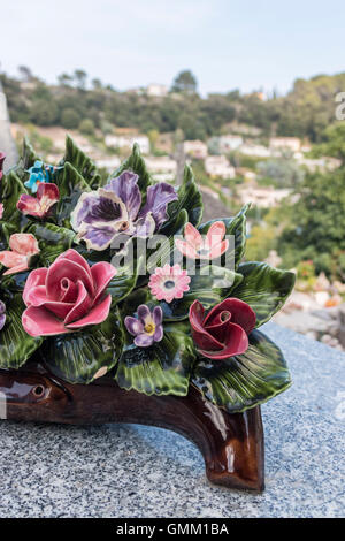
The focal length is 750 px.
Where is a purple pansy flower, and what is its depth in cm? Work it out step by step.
Location: (121, 211)
Opposite edges: (73, 227), (176, 193)
Apparent size = √((176 − 73)² + (227 − 193)²) = 108 px
Physical size ≈ 9.5 cm
Depth = focal length × physical size / apparent size = 750 × 9.5 / 108 = 66.0 cm
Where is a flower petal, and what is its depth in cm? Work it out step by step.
Location: (231, 344)
Opposite edges: (207, 357), (246, 334)
Apparent size = √((246 − 207)² + (357 − 334)²) = 45 px
Physical size ≈ 3.6 cm
Depth = focal length × physical size / apparent size = 750 × 3.6 / 45 = 60.0 cm
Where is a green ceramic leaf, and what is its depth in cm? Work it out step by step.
Location: (244, 375)
Opposite edges: (199, 389), (285, 363)
Apparent size = √((285 − 199)² + (389 − 363)²) = 90 px
Physical size ≈ 7.4 cm
Depth = focal length × physical size / apparent size = 750 × 7.4 / 90 = 61.7 cm
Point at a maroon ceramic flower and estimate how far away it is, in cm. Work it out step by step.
Location: (67, 296)
Opposite edges: (22, 321), (114, 267)
Apparent size = √((114 − 22)² + (321 − 267)²) = 107 px
Physical size ≈ 8.5 cm
Depth = focal length × physical size / apparent size = 750 × 8.5 / 107 = 59.6 cm
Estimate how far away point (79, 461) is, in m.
0.667
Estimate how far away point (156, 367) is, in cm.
62.2
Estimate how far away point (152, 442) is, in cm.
70.2
